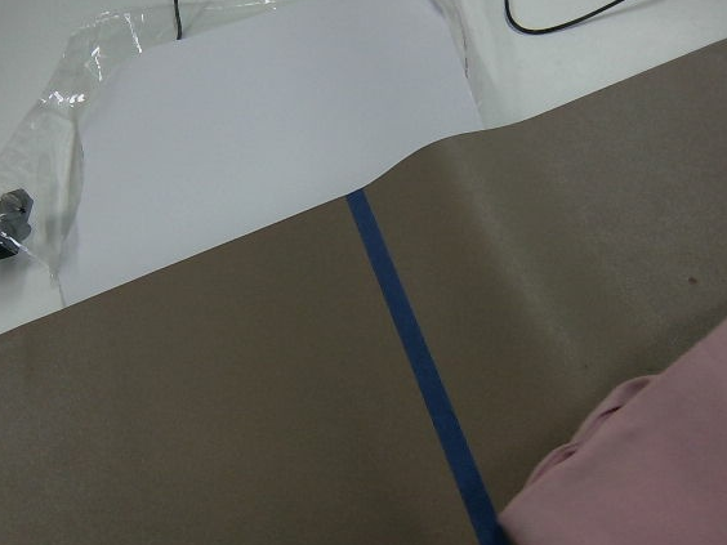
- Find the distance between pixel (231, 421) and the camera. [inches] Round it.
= 11
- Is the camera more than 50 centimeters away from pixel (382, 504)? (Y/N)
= N
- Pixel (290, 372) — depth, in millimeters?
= 280
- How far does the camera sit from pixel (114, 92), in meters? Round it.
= 0.57
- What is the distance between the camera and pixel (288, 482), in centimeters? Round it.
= 26
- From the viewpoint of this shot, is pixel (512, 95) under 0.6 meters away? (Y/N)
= Y
